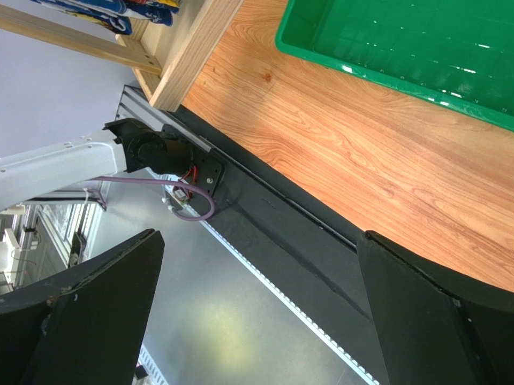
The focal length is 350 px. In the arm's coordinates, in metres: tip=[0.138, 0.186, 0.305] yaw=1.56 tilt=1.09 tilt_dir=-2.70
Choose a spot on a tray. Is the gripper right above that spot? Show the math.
Tray: pixel (500, 59)
Spot straight below the gripper: (435, 214)
Offset right in the image ≈ 0.065 m
Offset up in the image ≈ 0.155 m
Image right, in the arm's axes = (cos(yaw), sin(yaw)) = (cos(1.56), sin(1.56)) = (0.011, 1.000)
Image up, in the arm's axes = (-sin(yaw), cos(yaw)) = (-1.000, 0.011)
Move = offset right * image right + offset up * image up = 0.065 * (0.011, 1.000) + 0.155 * (-1.000, 0.011) = (-0.154, 0.067) m
Target = tip + move = (0.138, 0.186) + (-0.154, 0.067) = (-0.016, 0.253) m
Length of the move = sqrt((-0.154)^2 + 0.067^2) = 0.168 m
Lined up (within 0.02 m)? 0.168 >= 0.02, so no
